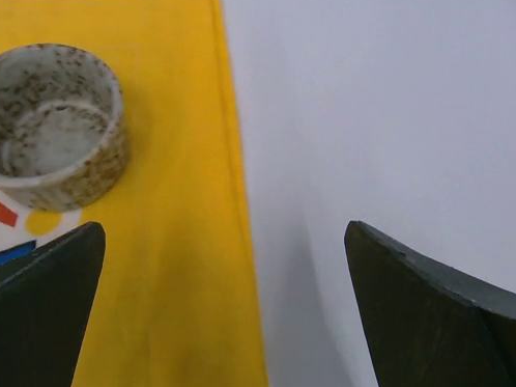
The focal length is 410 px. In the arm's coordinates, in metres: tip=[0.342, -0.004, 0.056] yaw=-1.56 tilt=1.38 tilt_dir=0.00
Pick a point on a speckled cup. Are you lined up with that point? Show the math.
Speckled cup: at (35, 126)
Spot straight below the gripper: (222, 265)
Error right in the image ≈ -0.095 m
Error up in the image ≈ 0.068 m
Image right, in the arm's axes = (cos(yaw), sin(yaw)) = (cos(-1.56), sin(-1.56)) = (0.011, -1.000)
Image up, in the arm's axes = (-sin(yaw), cos(yaw)) = (1.000, 0.011)
Move = error right × image right + error up × image up = -0.095 × (0.011, -1.000) + 0.068 × (1.000, 0.011) = (0.067, 0.096) m
New position = tip + move = (0.342, -0.004) + (0.067, 0.096) = (0.409, 0.092) m
Length of the move = √(0.067² + 0.096²) = 0.117 m
Lined up (within 0.02 m)? 0.117 ≥ 0.02, so no
